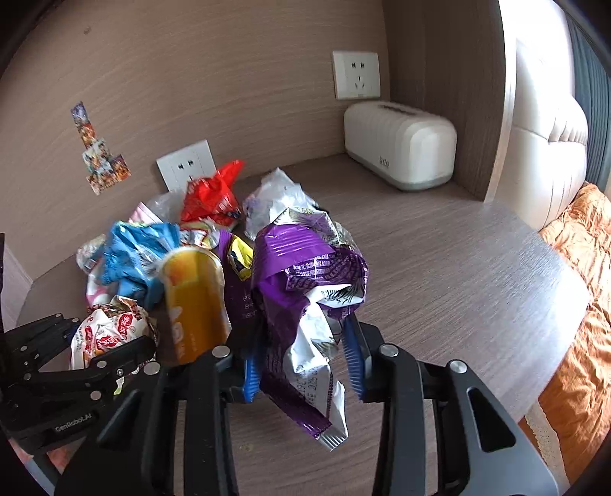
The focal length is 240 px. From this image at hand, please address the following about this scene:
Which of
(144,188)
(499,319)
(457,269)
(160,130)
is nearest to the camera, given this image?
(499,319)

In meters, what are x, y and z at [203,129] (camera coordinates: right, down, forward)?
(-0.150, -0.180, 0.290)

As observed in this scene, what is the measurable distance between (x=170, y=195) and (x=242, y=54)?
8.81 inches

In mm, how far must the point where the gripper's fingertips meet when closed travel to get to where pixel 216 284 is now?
75

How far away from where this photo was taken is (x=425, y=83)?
25.1 cm

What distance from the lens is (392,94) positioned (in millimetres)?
329

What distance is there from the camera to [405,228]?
22.9 cm

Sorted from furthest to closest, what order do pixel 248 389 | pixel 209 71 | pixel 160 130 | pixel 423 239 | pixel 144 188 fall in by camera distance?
1. pixel 144 188
2. pixel 160 130
3. pixel 209 71
4. pixel 423 239
5. pixel 248 389

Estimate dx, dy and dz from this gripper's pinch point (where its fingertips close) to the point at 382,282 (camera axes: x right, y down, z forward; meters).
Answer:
(0.063, -0.010, 0.057)

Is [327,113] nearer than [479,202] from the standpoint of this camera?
No

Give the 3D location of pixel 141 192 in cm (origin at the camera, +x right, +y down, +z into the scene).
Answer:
(-26.9, -9.6, 31.0)

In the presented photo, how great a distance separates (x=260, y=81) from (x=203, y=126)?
10.7 cm

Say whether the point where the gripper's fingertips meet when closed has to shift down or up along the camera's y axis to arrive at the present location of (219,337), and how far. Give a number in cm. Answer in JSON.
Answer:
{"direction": "down", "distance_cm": 1.8}

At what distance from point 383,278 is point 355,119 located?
24.8cm

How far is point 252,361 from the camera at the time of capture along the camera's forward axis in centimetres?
7.6

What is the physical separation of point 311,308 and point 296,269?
18 mm

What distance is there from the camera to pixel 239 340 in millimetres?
84

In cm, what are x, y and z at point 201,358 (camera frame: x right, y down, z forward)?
(-3.6, 3.8, 7.0)

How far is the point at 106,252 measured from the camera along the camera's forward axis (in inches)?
5.96

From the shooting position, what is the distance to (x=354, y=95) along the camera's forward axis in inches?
12.63

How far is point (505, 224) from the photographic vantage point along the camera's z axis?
21.1 centimetres

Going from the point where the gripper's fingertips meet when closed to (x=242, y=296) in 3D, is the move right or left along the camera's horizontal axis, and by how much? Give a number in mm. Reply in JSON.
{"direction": "left", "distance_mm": 40}

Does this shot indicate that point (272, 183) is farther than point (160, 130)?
No

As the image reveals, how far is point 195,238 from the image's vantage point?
22.3cm

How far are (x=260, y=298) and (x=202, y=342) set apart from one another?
6.7 centimetres

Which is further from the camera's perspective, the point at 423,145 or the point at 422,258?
the point at 423,145

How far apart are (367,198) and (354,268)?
0.20 metres
